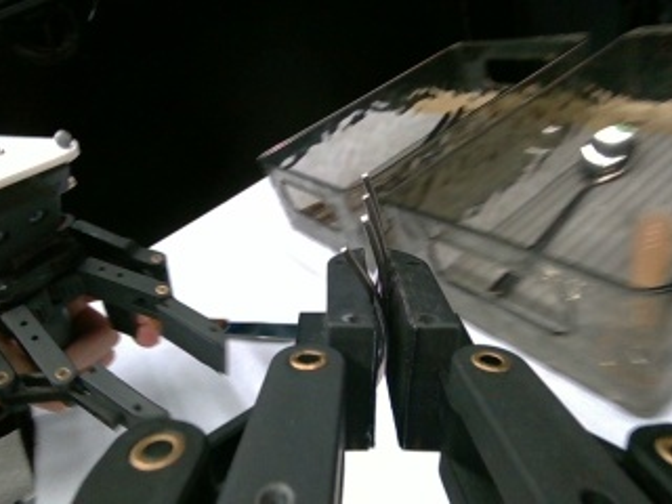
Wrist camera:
How much farther than the spot at column 51, row 175 is the spot at column 248, row 68 from the camera? Give it in centimetres. A rough figure will do. Tell me briefly. -> By about 89 centimetres.
Distance of the spot at column 122, row 169 from camera < 51 centimetres? True or false? -> False.
Which of these two is further from the camera: the spot at column 446, row 112, the spot at column 616, row 421? Tell me briefly. -> Looks like the spot at column 446, row 112.
How far into the scene is the spot at column 393, row 158, counting from the camera? Give it in centimetres. A rough figure will do. Answer in a sentence. -> It's about 49 centimetres away.
the depth at the spot at column 208, row 51? Give it in centimetres. A rough figure will do. Tell me briefly. -> Roughly 105 centimetres from the viewpoint.
